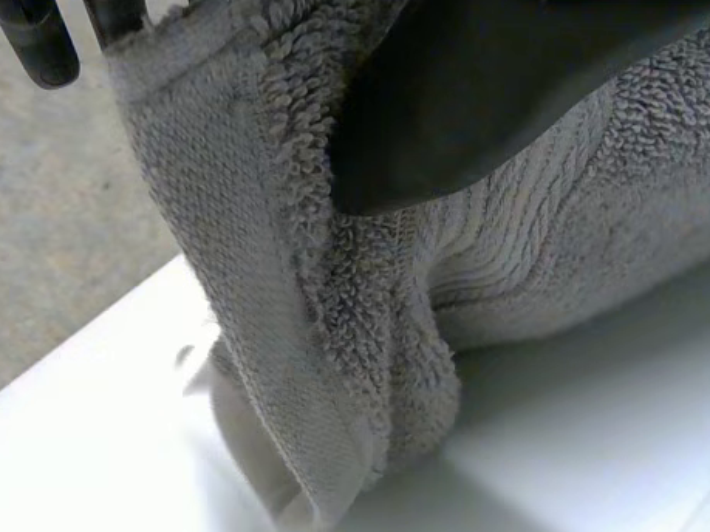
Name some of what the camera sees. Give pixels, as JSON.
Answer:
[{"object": "towel", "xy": [324, 285]}]

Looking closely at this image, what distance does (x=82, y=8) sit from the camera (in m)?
0.544

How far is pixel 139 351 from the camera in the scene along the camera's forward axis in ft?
1.580

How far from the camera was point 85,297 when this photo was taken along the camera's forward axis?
0.592 m

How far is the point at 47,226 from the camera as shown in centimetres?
56.4

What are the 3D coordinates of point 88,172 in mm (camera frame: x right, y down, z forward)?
(-262, -92, 575)

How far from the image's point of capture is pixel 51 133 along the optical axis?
553mm

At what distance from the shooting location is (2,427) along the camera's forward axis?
0.493 metres

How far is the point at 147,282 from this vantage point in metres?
0.606

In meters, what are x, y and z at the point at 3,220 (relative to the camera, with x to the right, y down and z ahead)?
(-0.331, -0.043, 0.545)

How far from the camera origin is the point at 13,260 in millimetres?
554
